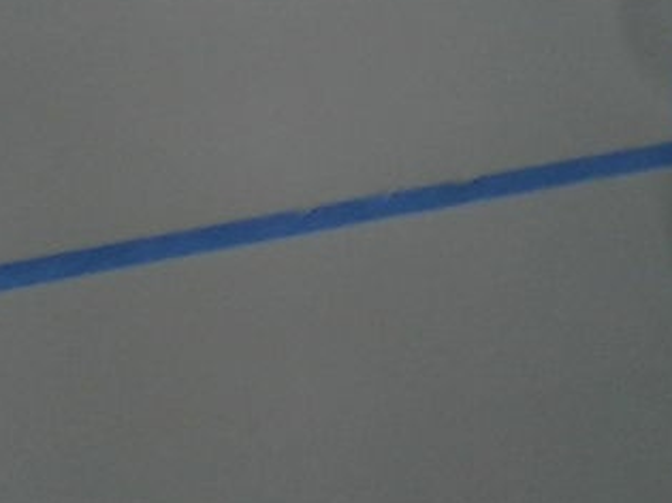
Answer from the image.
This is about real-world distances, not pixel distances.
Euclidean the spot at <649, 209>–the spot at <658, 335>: 2.0 inches.
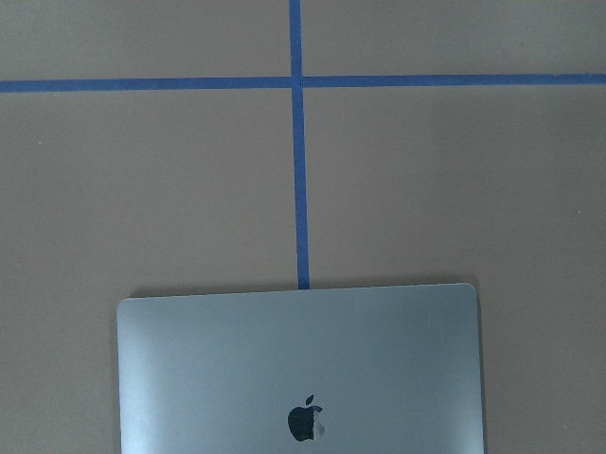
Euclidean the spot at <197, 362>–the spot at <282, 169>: 7.0 inches.
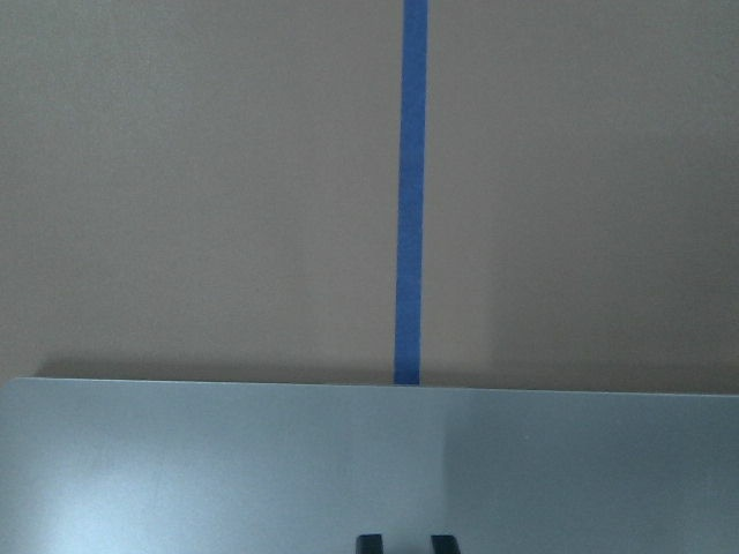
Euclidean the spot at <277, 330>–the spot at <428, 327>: 2.3 inches.
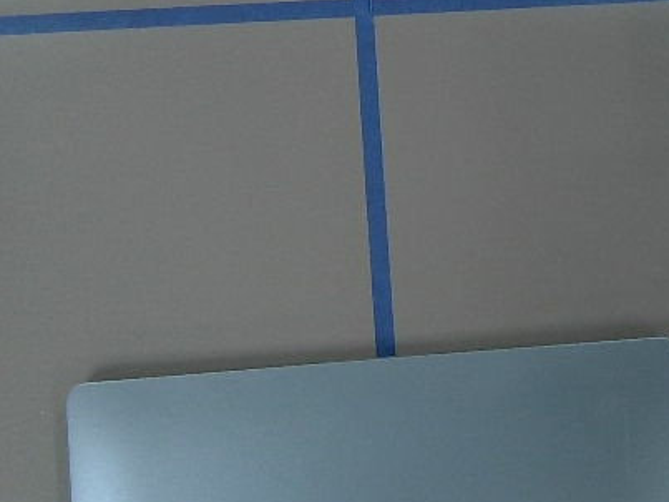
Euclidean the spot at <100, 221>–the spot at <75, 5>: 4.4 inches.
